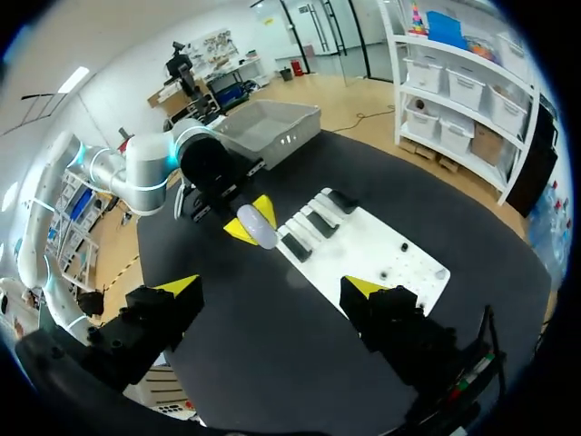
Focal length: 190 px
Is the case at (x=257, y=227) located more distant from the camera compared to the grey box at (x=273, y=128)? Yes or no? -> no
